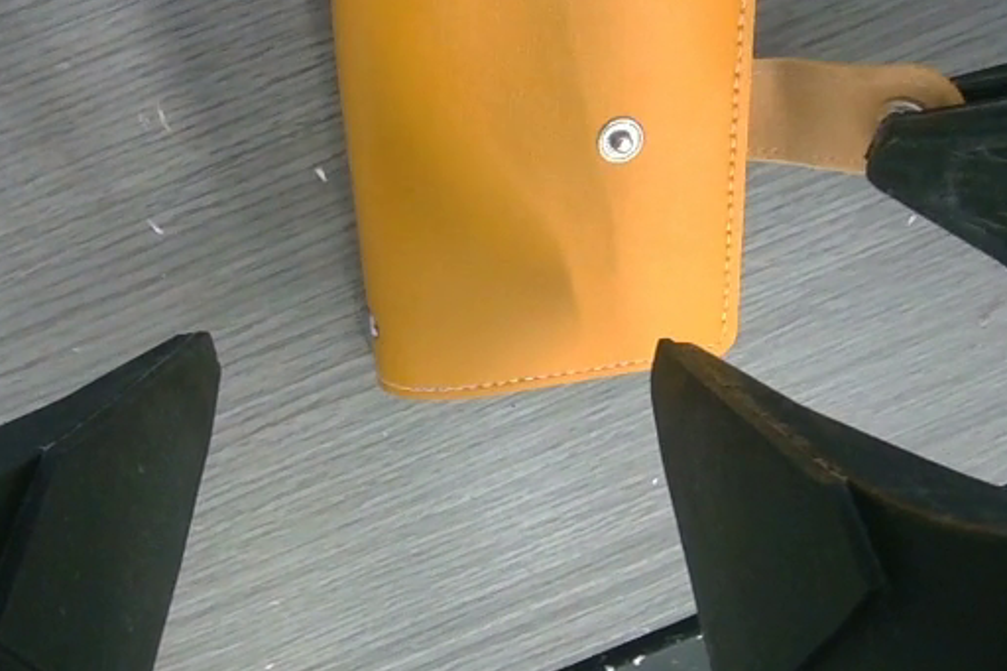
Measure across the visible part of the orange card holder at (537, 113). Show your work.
True size ≈ 10.5 cm
Edge pixels: (345, 137), (940, 76)
Apparent size = √((940 - 345)² + (137 - 76)²) = 598 px
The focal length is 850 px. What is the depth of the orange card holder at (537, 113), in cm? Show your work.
Depth = focal length × true size / apparent size = 850 × 10.5 / 598 = 14.9 cm
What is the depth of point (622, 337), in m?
0.178
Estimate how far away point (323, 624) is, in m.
0.225
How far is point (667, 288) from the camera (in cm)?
17.5
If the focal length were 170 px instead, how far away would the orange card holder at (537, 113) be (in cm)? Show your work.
Depth = focal length × true size / apparent size = 170 × 10.5 / 598 = 3.0 cm
